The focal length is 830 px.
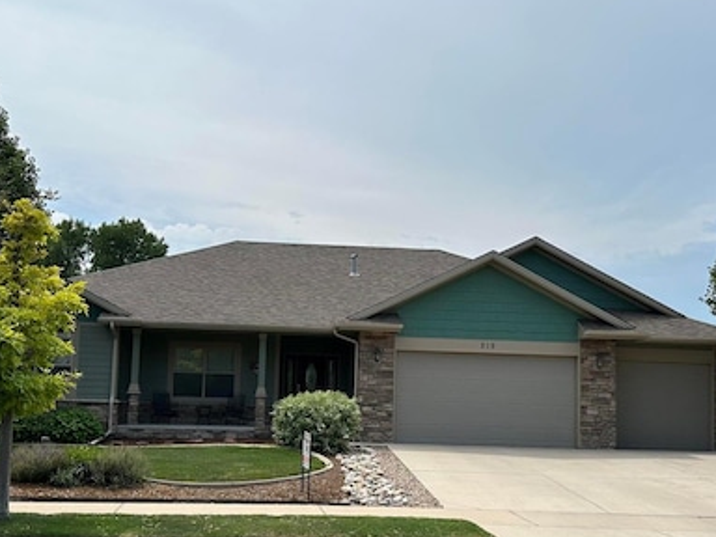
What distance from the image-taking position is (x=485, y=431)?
21179 mm

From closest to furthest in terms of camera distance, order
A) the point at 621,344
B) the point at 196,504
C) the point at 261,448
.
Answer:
the point at 196,504, the point at 261,448, the point at 621,344

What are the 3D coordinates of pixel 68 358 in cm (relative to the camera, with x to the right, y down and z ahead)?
(-758, 238, 2158)

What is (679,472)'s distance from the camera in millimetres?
17137

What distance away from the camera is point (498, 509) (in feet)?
40.4

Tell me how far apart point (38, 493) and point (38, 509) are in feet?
4.56

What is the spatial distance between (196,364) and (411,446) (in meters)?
7.21

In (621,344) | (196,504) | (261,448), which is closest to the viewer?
(196,504)

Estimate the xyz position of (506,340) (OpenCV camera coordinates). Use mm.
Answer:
(3808, 1862, 21404)

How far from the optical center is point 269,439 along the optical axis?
841 inches

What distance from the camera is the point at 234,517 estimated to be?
35.0 ft

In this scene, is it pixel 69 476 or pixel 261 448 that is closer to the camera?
pixel 69 476

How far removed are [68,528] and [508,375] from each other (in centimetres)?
1393

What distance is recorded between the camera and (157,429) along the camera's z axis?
837 inches

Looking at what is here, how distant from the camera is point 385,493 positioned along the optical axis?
13385 mm

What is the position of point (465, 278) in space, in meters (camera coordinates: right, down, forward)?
(2.78, 0.29, 21.68)

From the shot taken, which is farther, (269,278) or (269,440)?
(269,278)

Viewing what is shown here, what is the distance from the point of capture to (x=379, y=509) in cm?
1197

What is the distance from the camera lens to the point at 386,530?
1008 cm

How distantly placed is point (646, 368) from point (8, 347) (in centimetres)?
1810

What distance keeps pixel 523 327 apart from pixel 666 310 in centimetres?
576

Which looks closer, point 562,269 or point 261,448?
point 261,448

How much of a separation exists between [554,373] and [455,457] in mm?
4804
